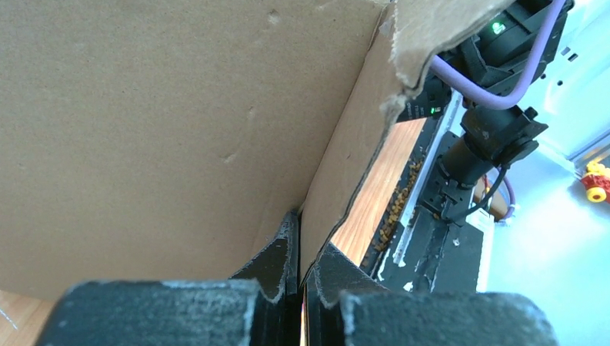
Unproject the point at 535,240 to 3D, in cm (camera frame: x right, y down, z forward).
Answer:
(34.2, 10.1, 48.7)

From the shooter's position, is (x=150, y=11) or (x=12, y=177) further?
(x=12, y=177)

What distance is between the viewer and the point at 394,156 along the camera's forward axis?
1.632 feet

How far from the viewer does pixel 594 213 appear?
0.597m

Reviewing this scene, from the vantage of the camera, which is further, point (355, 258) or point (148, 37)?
point (355, 258)

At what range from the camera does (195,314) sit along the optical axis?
3.1 centimetres

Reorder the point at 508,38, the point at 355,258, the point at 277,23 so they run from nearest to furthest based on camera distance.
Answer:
the point at 277,23, the point at 508,38, the point at 355,258

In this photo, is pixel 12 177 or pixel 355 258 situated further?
pixel 355 258

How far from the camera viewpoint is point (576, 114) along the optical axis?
641 millimetres

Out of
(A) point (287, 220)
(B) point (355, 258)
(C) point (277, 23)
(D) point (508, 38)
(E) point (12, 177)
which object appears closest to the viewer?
(C) point (277, 23)

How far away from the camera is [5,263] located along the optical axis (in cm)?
21.0

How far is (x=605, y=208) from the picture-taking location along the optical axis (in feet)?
2.033

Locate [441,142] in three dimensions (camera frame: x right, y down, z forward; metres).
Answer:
(0.227, -0.051, 0.555)

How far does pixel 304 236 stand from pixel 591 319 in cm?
52.3

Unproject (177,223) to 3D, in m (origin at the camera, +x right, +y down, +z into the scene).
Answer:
(-0.062, 0.025, 0.159)

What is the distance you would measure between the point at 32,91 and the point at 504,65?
0.289 metres

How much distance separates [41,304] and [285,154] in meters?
0.243

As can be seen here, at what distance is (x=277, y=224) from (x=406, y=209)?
32.6cm

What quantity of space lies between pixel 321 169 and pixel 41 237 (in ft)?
0.559

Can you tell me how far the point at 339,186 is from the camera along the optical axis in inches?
3.40

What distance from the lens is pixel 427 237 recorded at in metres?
0.419

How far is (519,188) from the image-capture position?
55.9 cm

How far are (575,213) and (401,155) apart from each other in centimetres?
35.1
